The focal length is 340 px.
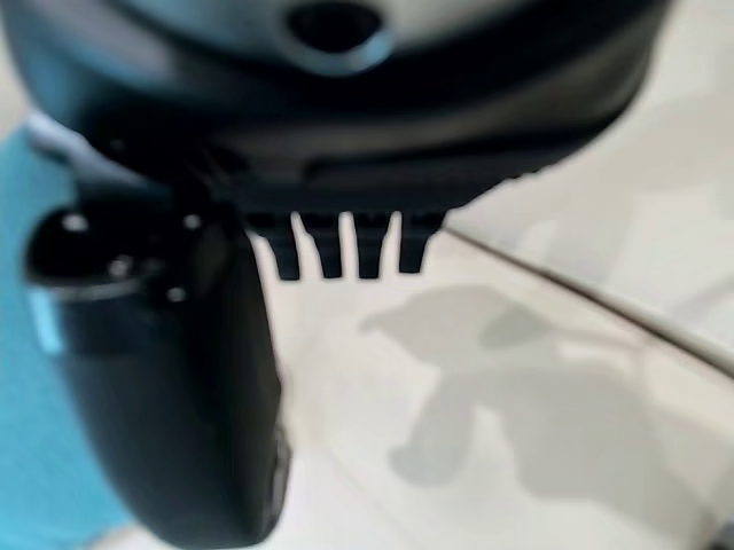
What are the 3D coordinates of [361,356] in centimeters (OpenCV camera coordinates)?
(-0.4, 6.4, 31.5)

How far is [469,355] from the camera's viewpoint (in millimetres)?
261

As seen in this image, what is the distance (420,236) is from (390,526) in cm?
25.2

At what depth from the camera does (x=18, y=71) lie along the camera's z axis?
0.046 metres

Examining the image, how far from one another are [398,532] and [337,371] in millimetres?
134

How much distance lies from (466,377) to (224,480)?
208mm

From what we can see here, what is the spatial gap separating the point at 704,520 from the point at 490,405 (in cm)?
12.1

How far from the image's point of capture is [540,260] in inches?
9.74

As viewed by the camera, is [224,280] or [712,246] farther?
[712,246]

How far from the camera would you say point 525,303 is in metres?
0.247

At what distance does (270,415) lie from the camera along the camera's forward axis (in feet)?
0.311

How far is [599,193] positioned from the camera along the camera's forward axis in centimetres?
23.3

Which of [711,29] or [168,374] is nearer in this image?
[168,374]

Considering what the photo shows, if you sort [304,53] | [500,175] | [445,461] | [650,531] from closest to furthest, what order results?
[304,53], [500,175], [650,531], [445,461]

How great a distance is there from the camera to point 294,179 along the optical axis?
0.209ft

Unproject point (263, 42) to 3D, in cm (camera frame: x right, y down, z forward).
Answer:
(-1.3, -3.1, 4.4)

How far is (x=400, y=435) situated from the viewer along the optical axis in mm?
280

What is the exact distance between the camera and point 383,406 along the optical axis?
0.293m

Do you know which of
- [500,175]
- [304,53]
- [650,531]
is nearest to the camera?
[304,53]

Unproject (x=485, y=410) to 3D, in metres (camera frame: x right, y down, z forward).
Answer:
(0.086, 0.089, 0.248)

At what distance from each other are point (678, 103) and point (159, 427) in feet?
1.026

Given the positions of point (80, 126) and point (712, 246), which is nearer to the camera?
point (80, 126)

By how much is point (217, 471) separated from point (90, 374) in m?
0.036
